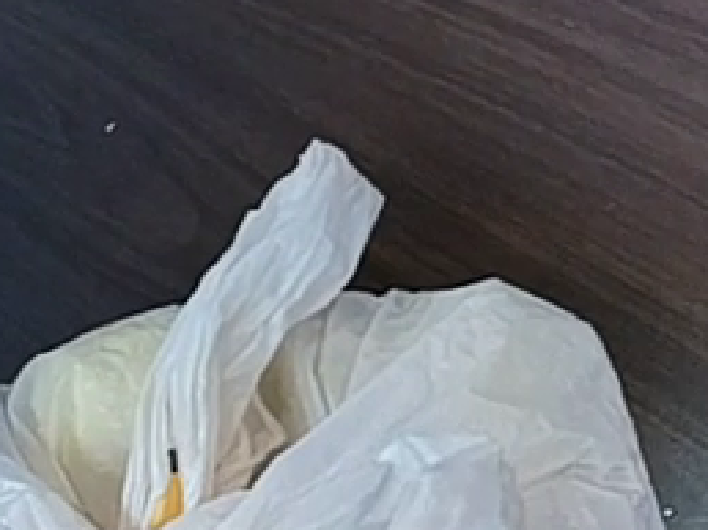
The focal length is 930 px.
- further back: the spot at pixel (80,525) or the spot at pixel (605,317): The spot at pixel (605,317).
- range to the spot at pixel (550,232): 13 in.
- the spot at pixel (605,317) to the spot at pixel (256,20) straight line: 8 in.
